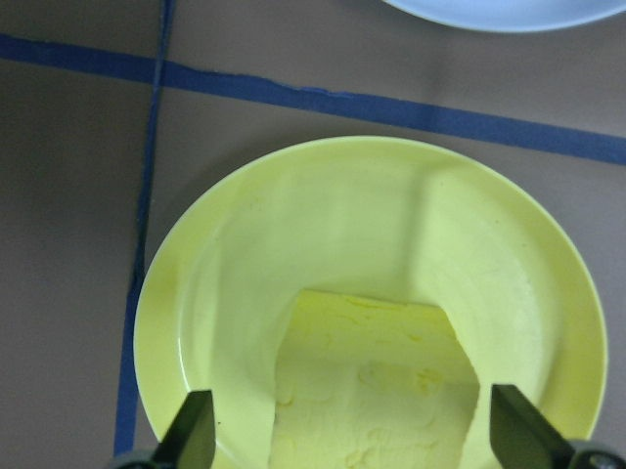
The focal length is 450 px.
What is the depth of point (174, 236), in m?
0.18
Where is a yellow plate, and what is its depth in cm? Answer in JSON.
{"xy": [245, 255], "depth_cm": 19.4}
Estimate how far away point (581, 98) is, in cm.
17.2
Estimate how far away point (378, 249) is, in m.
0.19
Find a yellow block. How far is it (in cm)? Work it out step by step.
Location: (376, 386)
Edges: (275, 379), (478, 390)
Apparent size = sqrt((478 - 275)^2 + (390 - 379)^2) = 203 px
Real size ≈ 6.1 cm
Depth = focal length * real size / apparent size = 450 * 6.1 / 203 = 13.5 cm
